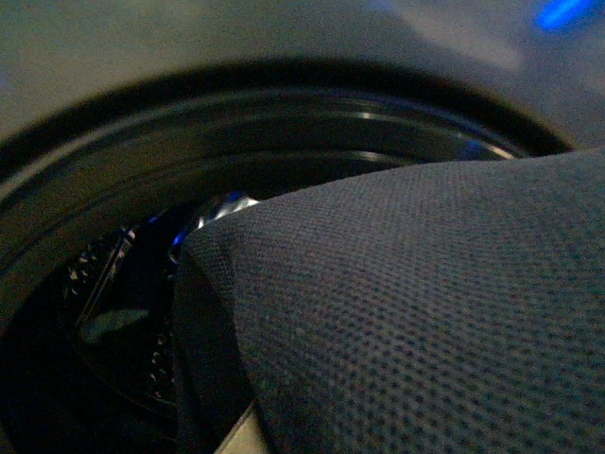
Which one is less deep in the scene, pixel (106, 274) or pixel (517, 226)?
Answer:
Pixel (517, 226) is closer.
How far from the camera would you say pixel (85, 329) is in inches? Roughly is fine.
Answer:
20 inches from the camera.
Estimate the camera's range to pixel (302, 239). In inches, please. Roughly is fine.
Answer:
The camera is 3 inches from pixel (302, 239).
